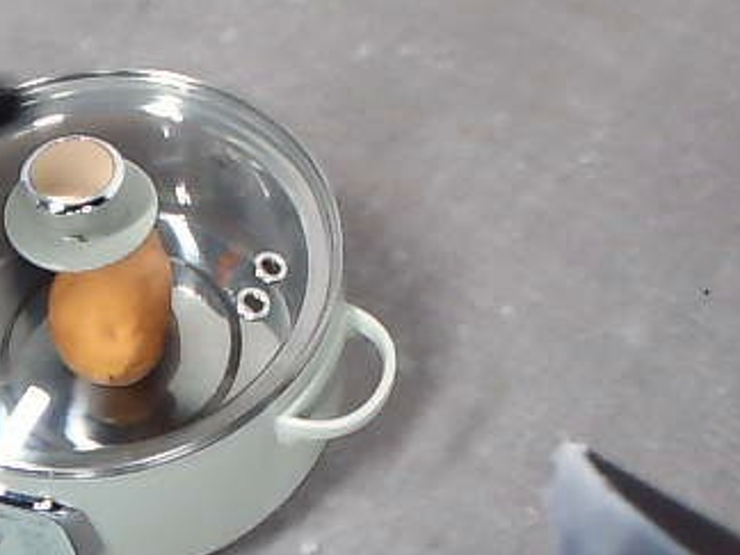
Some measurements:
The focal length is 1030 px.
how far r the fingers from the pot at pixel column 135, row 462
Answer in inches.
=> Close to 12.2 inches.
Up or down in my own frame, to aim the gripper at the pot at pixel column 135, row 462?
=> Go down.
